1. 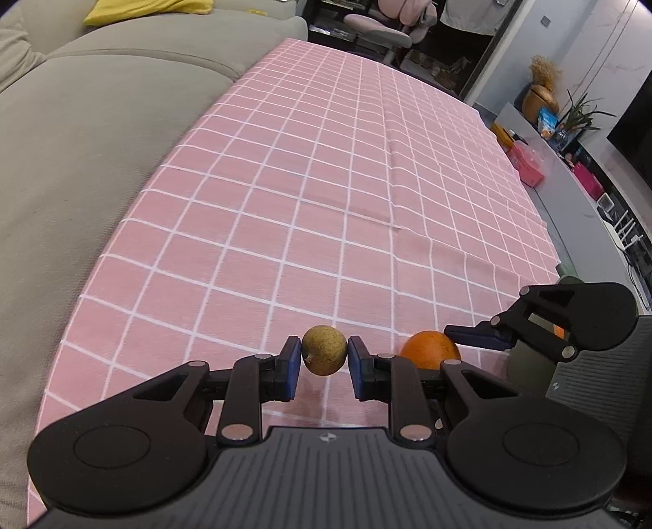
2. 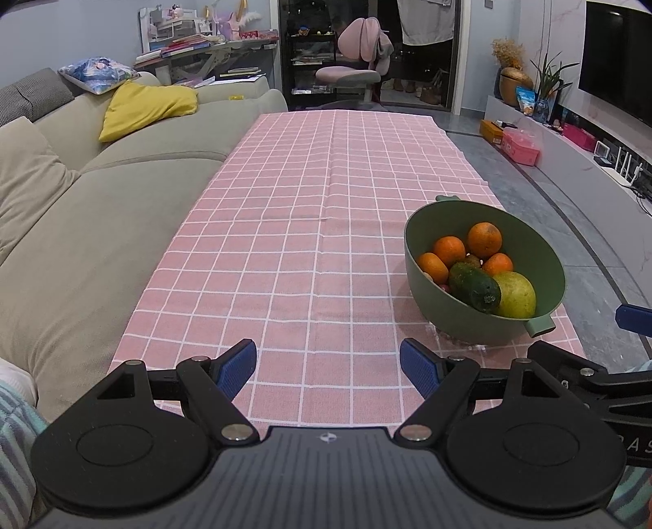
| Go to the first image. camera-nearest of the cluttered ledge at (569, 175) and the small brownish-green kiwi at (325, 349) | the small brownish-green kiwi |
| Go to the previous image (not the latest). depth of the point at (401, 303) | 0.252 m |
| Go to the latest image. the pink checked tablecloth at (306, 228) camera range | 0.453 m |
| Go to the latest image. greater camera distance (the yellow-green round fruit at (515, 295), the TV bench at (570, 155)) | the TV bench |
